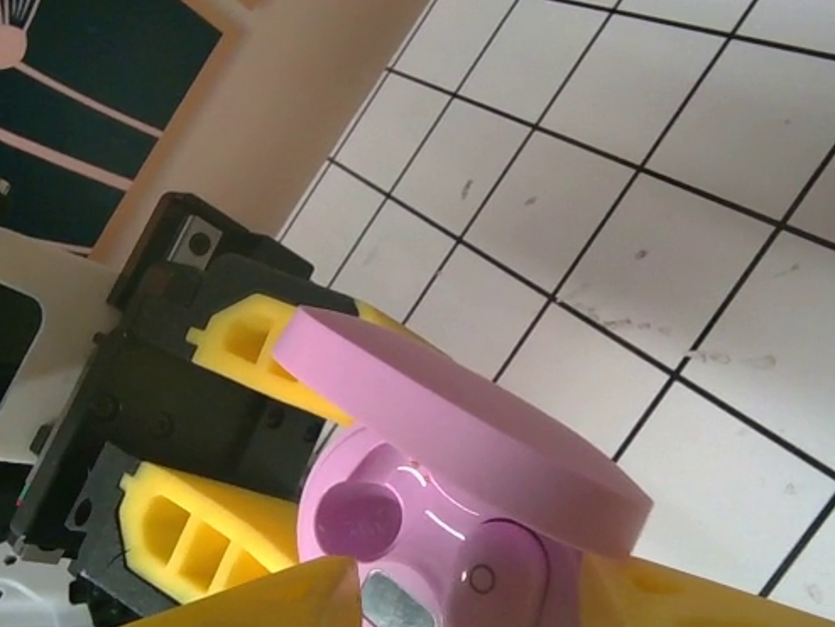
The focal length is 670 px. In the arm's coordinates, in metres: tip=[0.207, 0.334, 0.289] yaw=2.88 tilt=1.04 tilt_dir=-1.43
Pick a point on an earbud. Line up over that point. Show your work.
Earbud: at (502, 572)
Spot straight below the gripper: (496, 591)
Error right in the image ≈ 0.001 m
Error up in the image ≈ 0.002 m
Image right, in the arm's axes = (cos(yaw), sin(yaw)) = (cos(2.88), sin(2.88)) = (-0.966, 0.259)
Image up, in the arm's axes = (-sin(yaw), cos(yaw)) = (-0.259, -0.966)
Move = error right × image right + error up × image up = 0.001 × (-0.966, 0.259) + 0.002 × (-0.259, -0.966) = (-0.001, -0.002) m
New position = tip + move = (0.207, 0.334) + (-0.001, -0.002) = (0.206, 0.332) m
Distance to move = √((-0.001)² + (-0.002)²) = 0.002 m
Lined up already (within 0.02 m)? 0.002 < 0.02, so yes
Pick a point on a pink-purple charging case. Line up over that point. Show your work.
Pink-purple charging case: at (507, 533)
Spot straight below the gripper: (496, 591)
Error right in the image ≈ 0.002 m
Error up in the image ≈ 0.008 m
Image right, in the arm's axes = (cos(yaw), sin(yaw)) = (cos(2.88), sin(2.88)) = (-0.966, 0.259)
Image up, in the arm's axes = (-sin(yaw), cos(yaw)) = (-0.259, -0.966)
Move = error right × image right + error up × image up = 0.002 × (-0.966, 0.259) + 0.008 × (-0.259, -0.966) = (-0.004, -0.007) m
New position = tip + move = (0.207, 0.334) + (-0.004, -0.007) = (0.203, 0.327) m
Distance to move = √((-0.004)² + (-0.007)²) = 0.008 m
Lined up already (within 0.02 m)? 0.008 < 0.02, so yes
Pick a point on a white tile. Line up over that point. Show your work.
White tile: at (825, 338)
Spot straight below the gripper: (496, 591)
Error right in the image ≈ 0.035 m
Error up in the image ≈ 0.136 m
Image right, in the arm's axes = (cos(yaw), sin(yaw)) = (cos(2.88), sin(2.88)) = (-0.966, 0.259)
Image up, in the arm's axes = (-sin(yaw), cos(yaw)) = (-0.259, -0.966)
Move = error right × image right + error up × image up = 0.035 × (-0.966, 0.259) + 0.136 × (-0.259, -0.966) = (-0.069, -0.122) m
New position = tip + move = (0.207, 0.334) + (-0.069, -0.122) = (0.138, 0.212) m
Distance to move = √((-0.069)² + (-0.122)²) = 0.140 m
Lined up already (within 0.02 m)? 0.140 ≥ 0.02, so no
